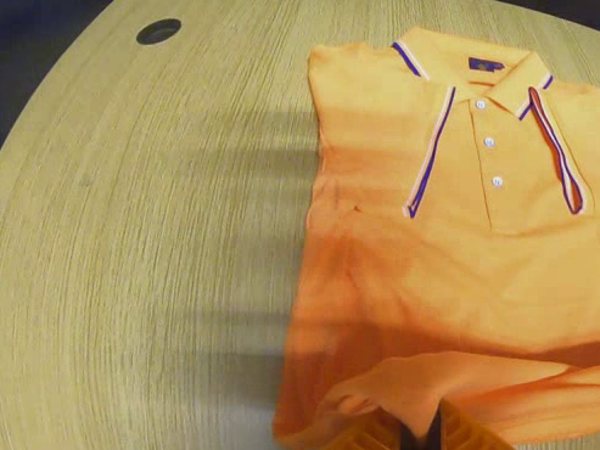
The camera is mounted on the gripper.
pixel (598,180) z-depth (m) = 0.297
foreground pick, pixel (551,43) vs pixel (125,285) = pixel (125,285)
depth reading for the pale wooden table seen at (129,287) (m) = 0.290
